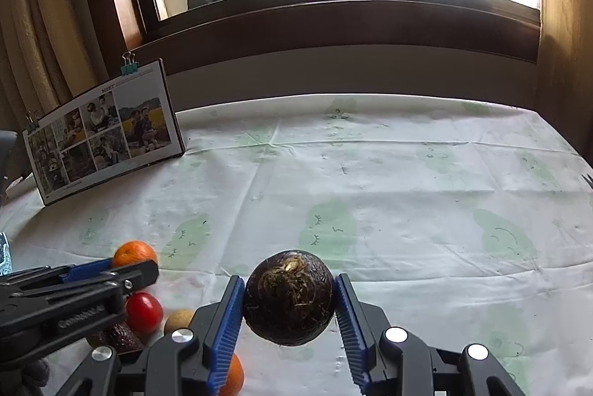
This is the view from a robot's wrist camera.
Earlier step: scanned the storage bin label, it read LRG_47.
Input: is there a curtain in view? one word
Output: Yes
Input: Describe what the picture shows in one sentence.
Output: A gripper holds a dark round object above a table with a white and green patterned cloth, with some fruit at the lower left and a board of photos near the window.
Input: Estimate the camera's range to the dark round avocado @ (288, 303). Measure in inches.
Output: 4.0 inches
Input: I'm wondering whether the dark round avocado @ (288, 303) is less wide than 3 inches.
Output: yes
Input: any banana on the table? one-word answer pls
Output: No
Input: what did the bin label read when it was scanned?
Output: The bin label read LRG_47.
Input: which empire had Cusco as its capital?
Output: The Inca Empire
